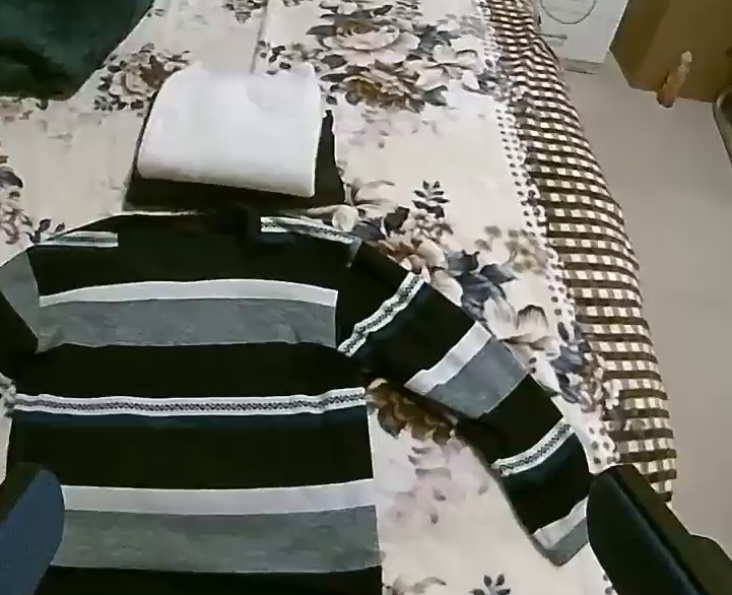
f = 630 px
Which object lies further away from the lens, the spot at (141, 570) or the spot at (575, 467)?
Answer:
Looks like the spot at (575, 467).
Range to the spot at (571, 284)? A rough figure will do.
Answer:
Roughly 894 millimetres.
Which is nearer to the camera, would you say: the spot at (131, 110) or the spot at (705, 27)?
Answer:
The spot at (131, 110), I think.
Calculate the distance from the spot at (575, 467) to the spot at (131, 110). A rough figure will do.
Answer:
Approximately 903 millimetres.
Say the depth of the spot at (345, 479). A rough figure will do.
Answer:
Its depth is about 691 millimetres.
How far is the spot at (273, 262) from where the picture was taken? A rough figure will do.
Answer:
Looks like 838 millimetres.
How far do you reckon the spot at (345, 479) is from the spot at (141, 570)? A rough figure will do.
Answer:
Estimated: 258 millimetres.
